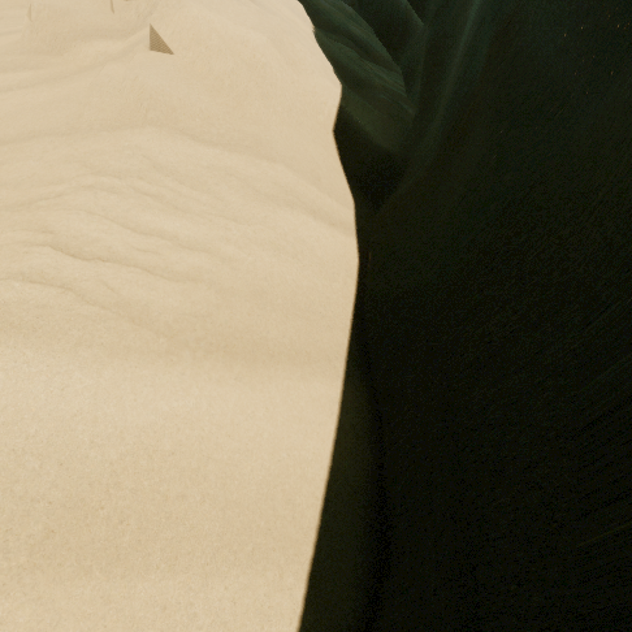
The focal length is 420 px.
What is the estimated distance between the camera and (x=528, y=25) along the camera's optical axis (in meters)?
2.36

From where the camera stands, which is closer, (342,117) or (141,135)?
(141,135)

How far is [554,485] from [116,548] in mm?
1654

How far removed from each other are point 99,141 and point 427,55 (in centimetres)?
340

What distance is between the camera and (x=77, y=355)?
1.88 meters

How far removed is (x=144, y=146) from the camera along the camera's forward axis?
282 cm

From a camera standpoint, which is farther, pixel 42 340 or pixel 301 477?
pixel 301 477

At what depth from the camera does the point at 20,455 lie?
160cm

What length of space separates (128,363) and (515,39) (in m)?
2.82

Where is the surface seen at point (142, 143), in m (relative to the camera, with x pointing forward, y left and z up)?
(2.82, 1.23, 1.22)

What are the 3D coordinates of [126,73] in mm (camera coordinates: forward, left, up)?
(3095, 1487, 1904)

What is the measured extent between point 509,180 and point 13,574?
2.69 meters

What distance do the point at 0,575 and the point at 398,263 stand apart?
102 inches

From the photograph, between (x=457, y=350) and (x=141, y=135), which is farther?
(x=141, y=135)

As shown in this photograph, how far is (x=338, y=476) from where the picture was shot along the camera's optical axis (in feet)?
8.24

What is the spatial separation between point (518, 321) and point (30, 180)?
2895 mm

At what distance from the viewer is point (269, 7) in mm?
4157

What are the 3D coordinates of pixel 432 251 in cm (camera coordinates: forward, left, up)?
(267, -73, 41)

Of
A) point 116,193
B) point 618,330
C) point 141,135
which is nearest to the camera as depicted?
point 618,330

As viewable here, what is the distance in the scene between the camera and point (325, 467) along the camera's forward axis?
2473mm

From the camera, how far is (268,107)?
3.63 meters

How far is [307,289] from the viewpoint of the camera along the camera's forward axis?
295cm

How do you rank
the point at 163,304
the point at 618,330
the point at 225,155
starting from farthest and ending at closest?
the point at 225,155, the point at 163,304, the point at 618,330
